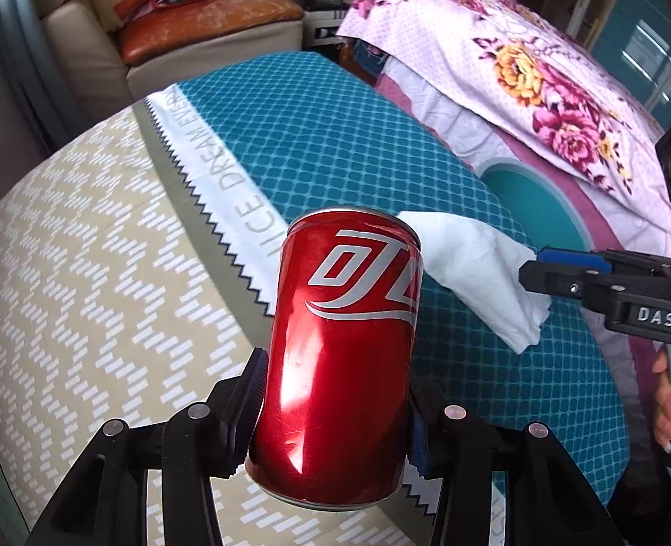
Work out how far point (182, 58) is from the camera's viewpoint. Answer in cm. About 66.7 cm
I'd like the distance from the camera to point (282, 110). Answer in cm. About 25.4 cm
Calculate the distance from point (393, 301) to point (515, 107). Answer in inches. About 19.1 in
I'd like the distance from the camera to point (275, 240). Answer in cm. About 19.1 cm
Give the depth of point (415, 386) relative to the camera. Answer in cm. About 9.1 cm
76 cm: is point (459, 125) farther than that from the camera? No
